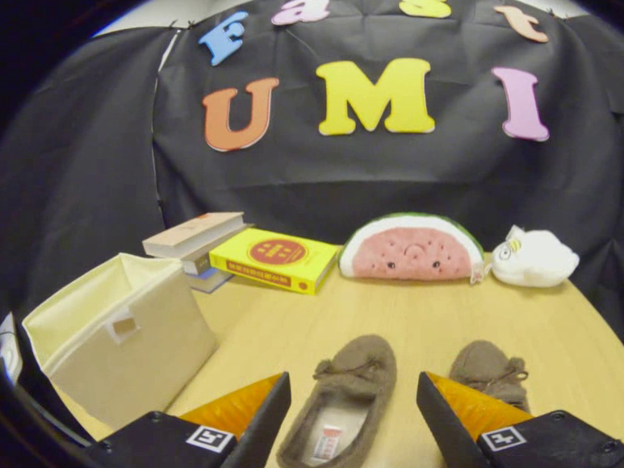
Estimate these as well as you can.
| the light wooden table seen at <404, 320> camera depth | 0.37 m |
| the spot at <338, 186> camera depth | 0.81 m |
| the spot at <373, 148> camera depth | 0.74 m |
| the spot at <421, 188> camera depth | 0.73 m |
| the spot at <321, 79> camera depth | 0.72 m |
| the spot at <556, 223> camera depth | 0.57 m |
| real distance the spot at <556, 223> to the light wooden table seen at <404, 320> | 0.71 m |
